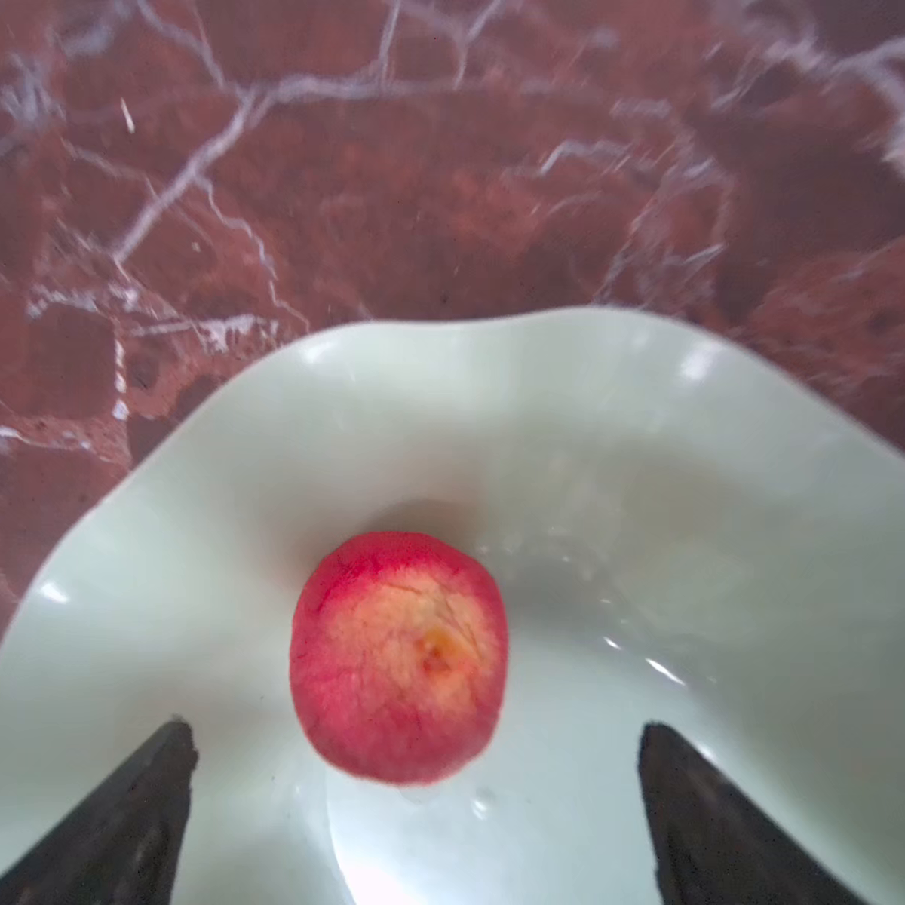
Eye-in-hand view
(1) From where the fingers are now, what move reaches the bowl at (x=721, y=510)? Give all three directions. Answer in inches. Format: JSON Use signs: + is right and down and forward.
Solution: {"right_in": 2.8, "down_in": -1.1, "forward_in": 1.3}
